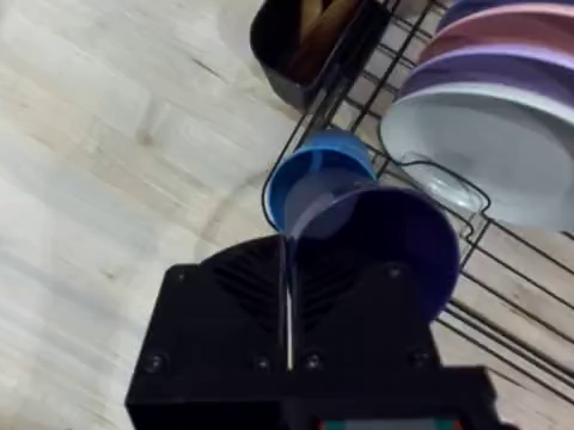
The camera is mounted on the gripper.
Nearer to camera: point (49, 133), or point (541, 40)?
Point (541, 40)

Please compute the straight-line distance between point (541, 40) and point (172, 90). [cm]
Approx. 28.7 centimetres

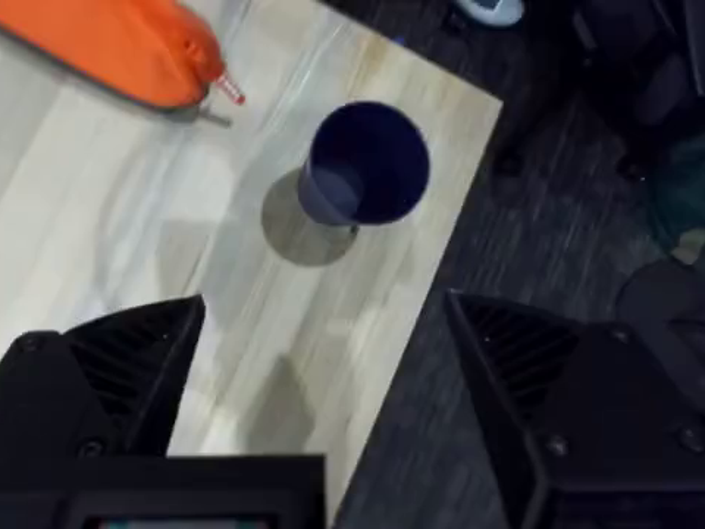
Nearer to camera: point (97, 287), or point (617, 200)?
Point (97, 287)

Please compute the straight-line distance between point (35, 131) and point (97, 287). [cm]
Approx. 11.8 centimetres

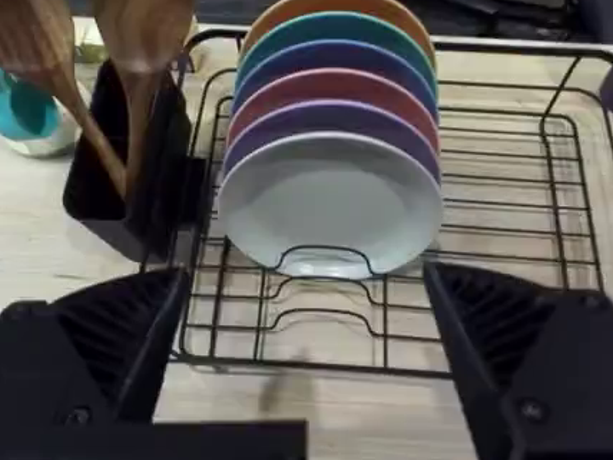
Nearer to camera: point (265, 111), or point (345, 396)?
Point (265, 111)

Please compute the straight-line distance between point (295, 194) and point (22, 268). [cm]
Approx. 27.4 centimetres

